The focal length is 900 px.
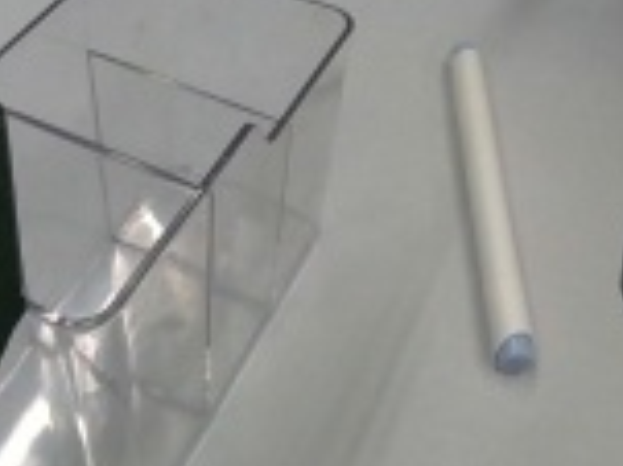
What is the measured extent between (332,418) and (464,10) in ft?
0.697

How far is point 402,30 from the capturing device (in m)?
0.385

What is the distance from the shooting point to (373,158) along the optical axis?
0.335m

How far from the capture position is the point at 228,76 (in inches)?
10.50

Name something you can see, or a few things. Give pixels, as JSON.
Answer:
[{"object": "box", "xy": [150, 183]}]

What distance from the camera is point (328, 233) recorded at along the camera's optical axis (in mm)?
310

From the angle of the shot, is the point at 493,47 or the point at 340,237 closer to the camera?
the point at 340,237

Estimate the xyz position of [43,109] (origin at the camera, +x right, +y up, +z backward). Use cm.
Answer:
(-6.7, 3.1, -21.9)

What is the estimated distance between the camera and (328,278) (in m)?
0.297

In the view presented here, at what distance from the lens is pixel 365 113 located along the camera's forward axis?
35.0cm

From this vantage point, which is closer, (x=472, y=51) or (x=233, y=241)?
(x=233, y=241)

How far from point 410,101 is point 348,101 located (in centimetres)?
2.5

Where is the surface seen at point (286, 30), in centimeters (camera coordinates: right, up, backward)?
(-0.7, 5.7, -25.2)

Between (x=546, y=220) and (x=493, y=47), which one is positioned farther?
(x=493, y=47)

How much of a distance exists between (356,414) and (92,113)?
0.376 feet

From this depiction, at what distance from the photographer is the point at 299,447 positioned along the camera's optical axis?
10.11 inches

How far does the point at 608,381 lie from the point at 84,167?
0.169 meters

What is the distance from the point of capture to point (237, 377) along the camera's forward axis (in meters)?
0.270
